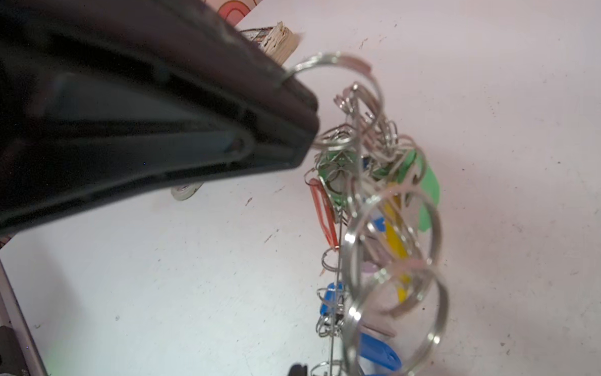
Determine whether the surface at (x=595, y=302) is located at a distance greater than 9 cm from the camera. yes
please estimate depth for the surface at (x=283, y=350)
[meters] I'd estimate 0.260 m.
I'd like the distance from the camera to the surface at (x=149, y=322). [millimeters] Looks like 324 mm.
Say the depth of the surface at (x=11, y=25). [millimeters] Somewhere near 42 mm.
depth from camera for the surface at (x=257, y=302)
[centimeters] 29.2 cm.
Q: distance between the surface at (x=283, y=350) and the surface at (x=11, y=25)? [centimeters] About 25.7 cm.
